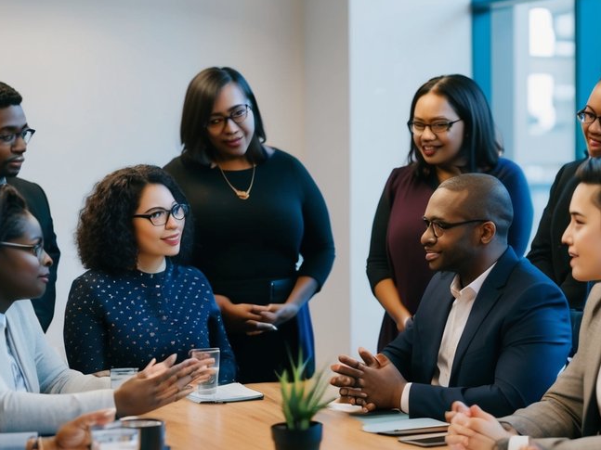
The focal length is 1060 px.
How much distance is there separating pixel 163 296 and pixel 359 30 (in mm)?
3568

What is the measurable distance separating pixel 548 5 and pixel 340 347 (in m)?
2.64

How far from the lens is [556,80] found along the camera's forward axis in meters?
7.10

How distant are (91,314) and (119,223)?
314 millimetres

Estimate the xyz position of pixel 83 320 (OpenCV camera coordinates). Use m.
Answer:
(-0.69, 0.30, 3.38)

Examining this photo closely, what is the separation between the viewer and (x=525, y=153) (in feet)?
23.9

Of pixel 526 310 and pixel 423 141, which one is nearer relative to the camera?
pixel 526 310

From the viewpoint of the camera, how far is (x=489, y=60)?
7.14 m

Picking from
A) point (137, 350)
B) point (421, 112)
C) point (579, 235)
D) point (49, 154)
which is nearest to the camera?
point (579, 235)

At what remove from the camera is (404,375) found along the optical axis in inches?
135

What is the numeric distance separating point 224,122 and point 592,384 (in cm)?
204

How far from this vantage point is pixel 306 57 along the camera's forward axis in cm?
709

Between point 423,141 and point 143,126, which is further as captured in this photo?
point 143,126

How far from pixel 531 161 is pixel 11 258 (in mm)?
5101

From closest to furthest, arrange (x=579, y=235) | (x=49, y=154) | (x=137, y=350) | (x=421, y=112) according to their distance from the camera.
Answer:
(x=579, y=235) < (x=137, y=350) < (x=421, y=112) < (x=49, y=154)

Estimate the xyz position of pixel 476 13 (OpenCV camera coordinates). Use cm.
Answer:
(118, -141, 712)

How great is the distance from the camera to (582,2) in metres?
6.37

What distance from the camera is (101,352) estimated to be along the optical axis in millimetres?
3401

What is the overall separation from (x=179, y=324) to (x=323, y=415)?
2.31 ft

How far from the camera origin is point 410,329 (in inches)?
134

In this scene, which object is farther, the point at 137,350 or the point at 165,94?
the point at 165,94

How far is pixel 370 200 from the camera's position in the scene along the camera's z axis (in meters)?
6.83

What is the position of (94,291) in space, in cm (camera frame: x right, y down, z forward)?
(-66, 22, 342)
